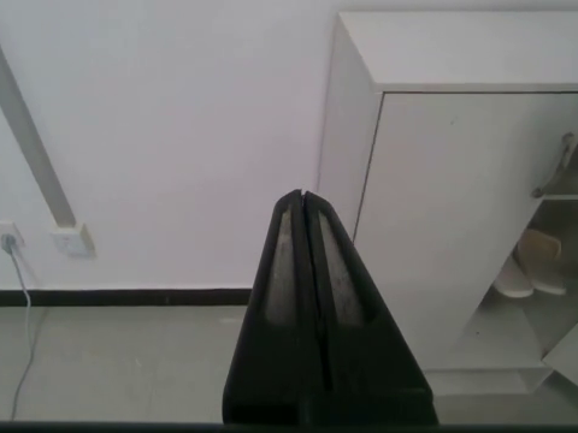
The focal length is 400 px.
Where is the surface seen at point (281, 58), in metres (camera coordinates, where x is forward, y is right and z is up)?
(0.624, -0.014, 0.248)

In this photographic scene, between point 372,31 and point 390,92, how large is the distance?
16.2cm

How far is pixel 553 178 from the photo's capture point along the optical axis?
0.470m

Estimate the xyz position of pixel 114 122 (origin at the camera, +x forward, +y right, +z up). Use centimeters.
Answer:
(68.0, -30.5, 16.5)

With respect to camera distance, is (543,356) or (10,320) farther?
(10,320)

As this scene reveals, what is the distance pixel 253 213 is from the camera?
83.6 centimetres

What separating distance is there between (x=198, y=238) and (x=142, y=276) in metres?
0.197

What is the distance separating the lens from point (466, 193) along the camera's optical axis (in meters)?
0.480

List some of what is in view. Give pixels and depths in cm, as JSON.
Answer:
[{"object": "cabinet", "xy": [465, 217], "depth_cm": 50.7}]

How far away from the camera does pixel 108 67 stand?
0.618m

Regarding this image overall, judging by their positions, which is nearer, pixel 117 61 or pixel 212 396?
pixel 117 61

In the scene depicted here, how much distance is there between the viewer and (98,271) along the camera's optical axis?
93.4 centimetres

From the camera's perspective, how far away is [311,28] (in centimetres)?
59.8

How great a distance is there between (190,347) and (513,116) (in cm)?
82.7

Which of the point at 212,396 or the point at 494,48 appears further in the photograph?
the point at 212,396

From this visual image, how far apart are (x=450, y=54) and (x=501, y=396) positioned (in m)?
0.812

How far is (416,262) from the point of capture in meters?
0.558

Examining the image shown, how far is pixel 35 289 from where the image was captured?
38.17 inches
